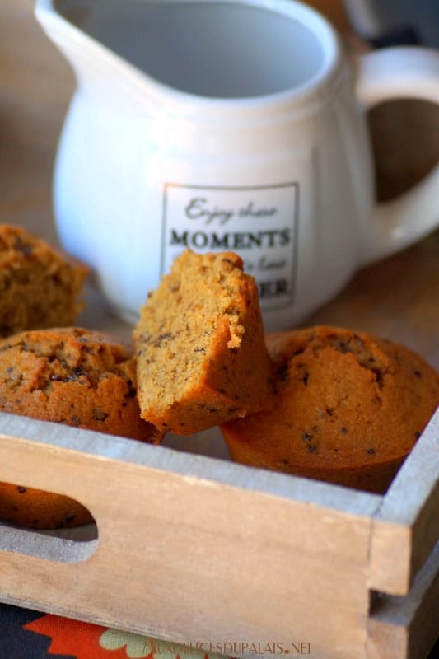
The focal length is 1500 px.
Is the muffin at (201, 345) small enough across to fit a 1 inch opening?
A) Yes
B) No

B)

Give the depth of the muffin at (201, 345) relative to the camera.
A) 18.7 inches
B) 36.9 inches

A)

